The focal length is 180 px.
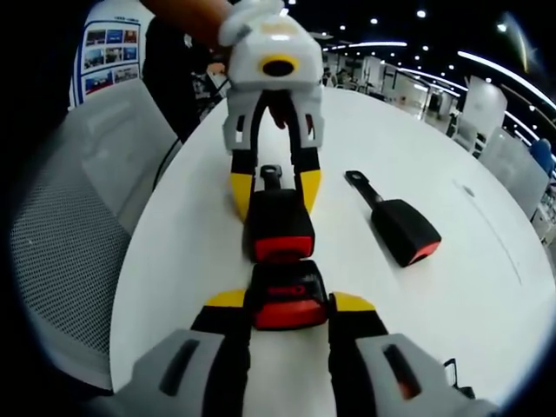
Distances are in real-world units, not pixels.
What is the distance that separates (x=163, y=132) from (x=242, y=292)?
1.216ft

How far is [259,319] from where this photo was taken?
0.097 m

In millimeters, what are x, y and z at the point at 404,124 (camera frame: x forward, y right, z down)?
(577, 493, -365)

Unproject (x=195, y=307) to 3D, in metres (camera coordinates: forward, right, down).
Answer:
(0.114, -0.068, 0.073)

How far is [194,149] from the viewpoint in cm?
30.2

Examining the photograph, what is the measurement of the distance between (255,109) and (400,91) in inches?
256.65

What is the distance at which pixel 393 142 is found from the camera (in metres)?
0.376

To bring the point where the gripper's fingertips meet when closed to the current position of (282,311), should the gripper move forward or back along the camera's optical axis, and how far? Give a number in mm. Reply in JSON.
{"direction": "back", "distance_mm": 28}

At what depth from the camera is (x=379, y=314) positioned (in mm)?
113

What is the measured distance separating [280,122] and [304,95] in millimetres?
57

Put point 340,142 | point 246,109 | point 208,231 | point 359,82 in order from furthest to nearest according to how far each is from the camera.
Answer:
point 359,82, point 340,142, point 208,231, point 246,109

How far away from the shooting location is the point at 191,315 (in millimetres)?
108

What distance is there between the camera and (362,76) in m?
4.341

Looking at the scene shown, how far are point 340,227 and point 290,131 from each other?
10.5 cm

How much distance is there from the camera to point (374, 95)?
4.283 m

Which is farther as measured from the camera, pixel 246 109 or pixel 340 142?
pixel 340 142

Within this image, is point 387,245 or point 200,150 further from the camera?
point 200,150

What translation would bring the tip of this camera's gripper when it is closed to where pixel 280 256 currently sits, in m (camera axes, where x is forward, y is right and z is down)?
(0.008, -0.008, -0.029)

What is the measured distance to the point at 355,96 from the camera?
3.343 ft

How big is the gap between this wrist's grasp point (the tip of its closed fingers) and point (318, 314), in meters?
0.031

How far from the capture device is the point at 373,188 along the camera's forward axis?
22.8 cm

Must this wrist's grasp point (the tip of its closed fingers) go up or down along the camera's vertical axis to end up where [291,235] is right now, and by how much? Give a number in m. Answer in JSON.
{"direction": "up", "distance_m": 0.045}

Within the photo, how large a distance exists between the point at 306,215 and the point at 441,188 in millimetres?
297

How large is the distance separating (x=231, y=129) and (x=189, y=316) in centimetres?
16.0

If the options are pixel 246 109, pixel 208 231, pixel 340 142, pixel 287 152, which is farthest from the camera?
pixel 340 142

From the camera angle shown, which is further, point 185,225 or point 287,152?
point 287,152

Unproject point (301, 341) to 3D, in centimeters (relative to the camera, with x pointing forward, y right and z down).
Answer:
(10.1, 1.1, 8.8)
